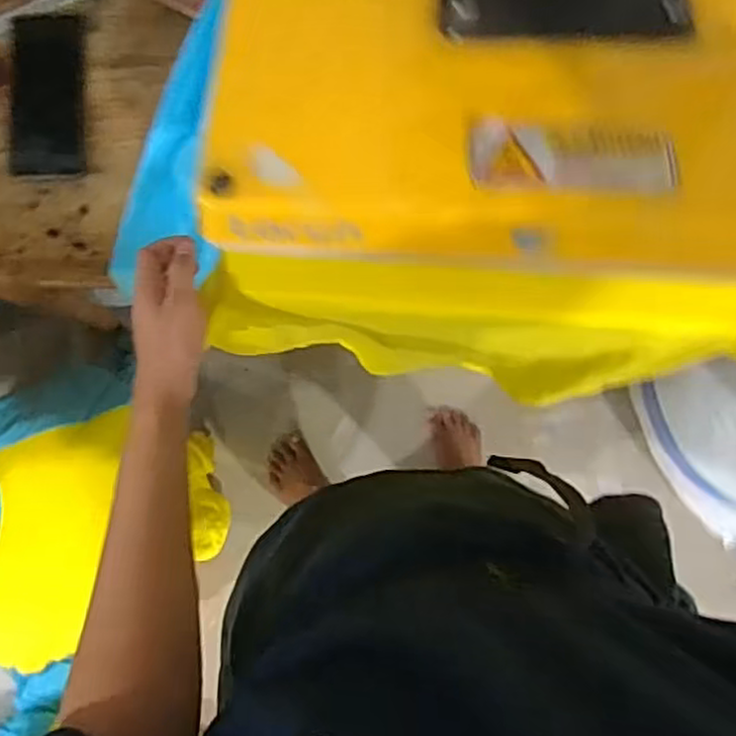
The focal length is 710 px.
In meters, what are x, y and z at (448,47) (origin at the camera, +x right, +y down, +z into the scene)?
(0.039, -0.177, 0.402)

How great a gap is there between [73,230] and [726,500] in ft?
3.83

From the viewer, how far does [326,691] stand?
33.3 centimetres

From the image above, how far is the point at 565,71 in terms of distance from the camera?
401 mm

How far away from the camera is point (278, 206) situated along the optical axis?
36.4 centimetres

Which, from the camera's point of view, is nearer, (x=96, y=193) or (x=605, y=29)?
(x=605, y=29)

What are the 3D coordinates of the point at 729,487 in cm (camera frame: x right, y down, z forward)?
(55.8, 19.2, 129.1)

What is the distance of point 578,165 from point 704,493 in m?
1.14

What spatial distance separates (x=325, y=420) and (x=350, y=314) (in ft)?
2.93

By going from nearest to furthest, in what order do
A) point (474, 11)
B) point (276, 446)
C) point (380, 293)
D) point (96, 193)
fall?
point (474, 11) < point (380, 293) < point (96, 193) < point (276, 446)

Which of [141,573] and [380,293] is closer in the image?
[141,573]

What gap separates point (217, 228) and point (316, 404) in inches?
43.14

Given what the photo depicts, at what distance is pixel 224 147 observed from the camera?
356 mm

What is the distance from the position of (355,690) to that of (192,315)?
0.27 m

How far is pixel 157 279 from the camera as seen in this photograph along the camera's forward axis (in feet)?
1.62

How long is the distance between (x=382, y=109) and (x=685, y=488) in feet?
4.05

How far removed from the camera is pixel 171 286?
48.9 centimetres

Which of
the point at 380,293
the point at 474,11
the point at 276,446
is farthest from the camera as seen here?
the point at 276,446

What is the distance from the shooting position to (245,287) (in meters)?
0.52

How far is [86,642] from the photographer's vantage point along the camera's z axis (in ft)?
1.33

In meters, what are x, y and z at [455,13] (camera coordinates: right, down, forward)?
(0.043, -0.199, 0.407)

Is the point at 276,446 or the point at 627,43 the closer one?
the point at 627,43

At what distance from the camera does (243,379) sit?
1.41m
